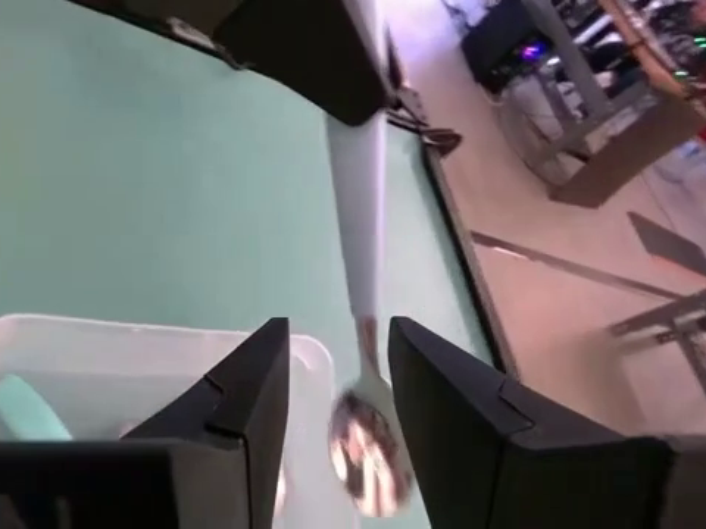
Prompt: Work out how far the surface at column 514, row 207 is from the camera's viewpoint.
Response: 273.5 centimetres, roughly.

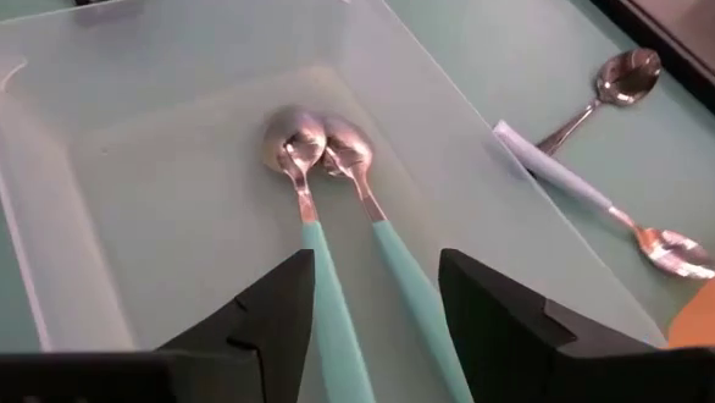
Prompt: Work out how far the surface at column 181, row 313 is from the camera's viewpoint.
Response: 18.2 centimetres, roughly.

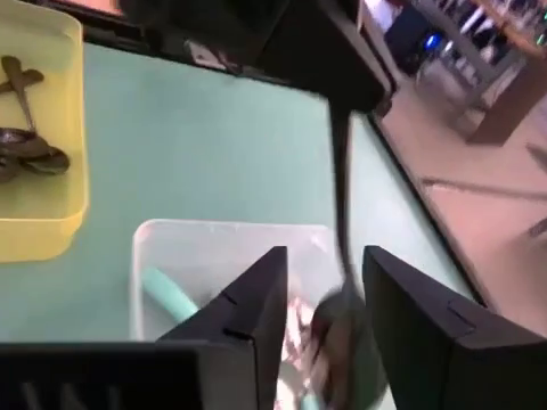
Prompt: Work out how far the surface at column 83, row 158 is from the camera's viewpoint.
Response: 29.1 centimetres, roughly.

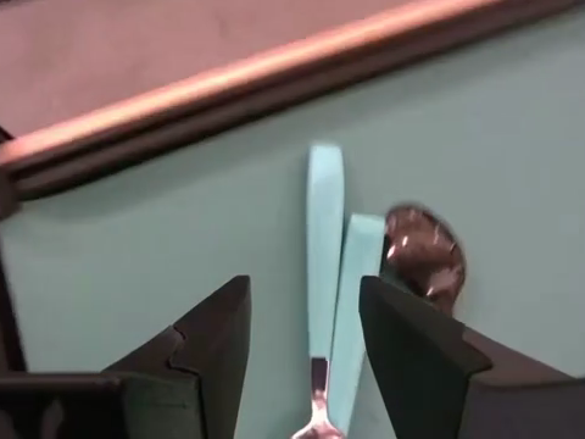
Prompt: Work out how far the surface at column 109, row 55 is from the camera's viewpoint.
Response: 101.8 centimetres, roughly.

